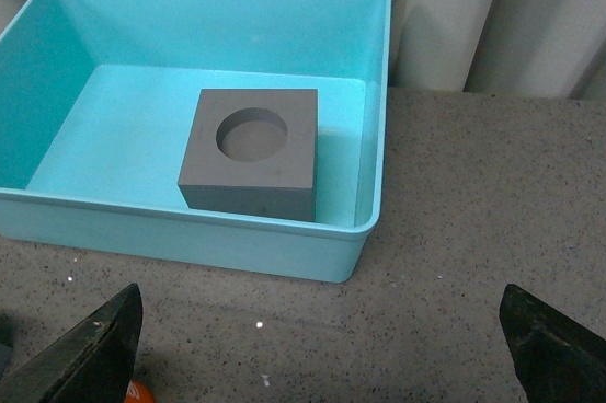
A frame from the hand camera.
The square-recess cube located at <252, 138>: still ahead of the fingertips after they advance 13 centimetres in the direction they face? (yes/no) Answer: yes
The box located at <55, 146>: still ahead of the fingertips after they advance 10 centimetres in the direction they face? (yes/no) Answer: yes
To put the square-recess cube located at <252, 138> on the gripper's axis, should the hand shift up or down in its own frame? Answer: down
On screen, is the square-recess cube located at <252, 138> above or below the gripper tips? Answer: above
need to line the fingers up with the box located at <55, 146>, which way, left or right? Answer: left
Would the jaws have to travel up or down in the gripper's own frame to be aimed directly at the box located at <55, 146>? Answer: down
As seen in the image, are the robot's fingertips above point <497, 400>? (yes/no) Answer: yes
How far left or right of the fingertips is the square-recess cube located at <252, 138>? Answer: left 0.03 metres
